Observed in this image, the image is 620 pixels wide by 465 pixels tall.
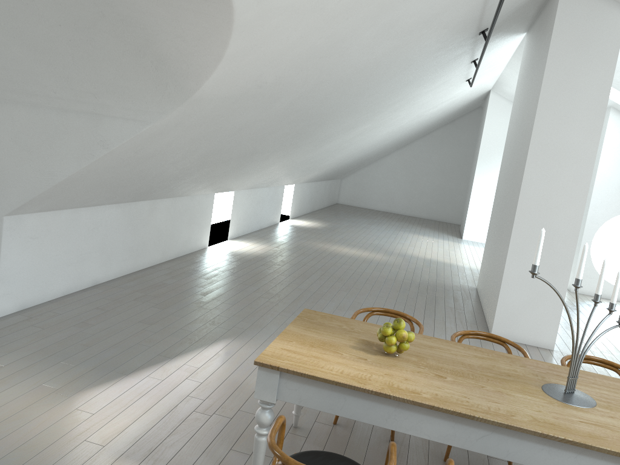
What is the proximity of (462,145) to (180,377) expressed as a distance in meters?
16.3

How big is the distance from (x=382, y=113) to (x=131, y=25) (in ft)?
20.8

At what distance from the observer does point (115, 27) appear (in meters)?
3.47

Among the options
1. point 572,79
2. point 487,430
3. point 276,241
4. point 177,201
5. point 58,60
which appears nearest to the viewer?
point 487,430

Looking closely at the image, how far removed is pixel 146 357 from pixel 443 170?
16008mm

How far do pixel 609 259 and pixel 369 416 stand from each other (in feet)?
42.2

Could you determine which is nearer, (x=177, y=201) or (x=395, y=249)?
(x=177, y=201)

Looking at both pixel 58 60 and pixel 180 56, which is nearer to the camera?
pixel 180 56

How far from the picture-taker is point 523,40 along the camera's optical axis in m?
8.87

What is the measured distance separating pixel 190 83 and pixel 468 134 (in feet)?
53.1

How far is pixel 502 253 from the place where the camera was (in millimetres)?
6657

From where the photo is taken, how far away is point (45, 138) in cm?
438

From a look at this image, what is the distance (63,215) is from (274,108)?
234cm

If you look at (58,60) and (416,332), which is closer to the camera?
(58,60)

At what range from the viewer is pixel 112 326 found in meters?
4.90

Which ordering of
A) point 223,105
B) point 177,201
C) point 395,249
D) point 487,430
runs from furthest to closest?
point 395,249
point 177,201
point 223,105
point 487,430

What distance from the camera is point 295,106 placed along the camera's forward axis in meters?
5.78

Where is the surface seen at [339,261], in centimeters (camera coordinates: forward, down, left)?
(938, 78, -51)

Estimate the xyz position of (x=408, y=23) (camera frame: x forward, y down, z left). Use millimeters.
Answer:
(4841, -1736, -887)

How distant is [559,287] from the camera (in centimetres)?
612

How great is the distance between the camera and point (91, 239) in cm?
579

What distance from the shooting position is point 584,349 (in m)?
2.80

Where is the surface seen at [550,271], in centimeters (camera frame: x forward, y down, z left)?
(613, 63, -274)
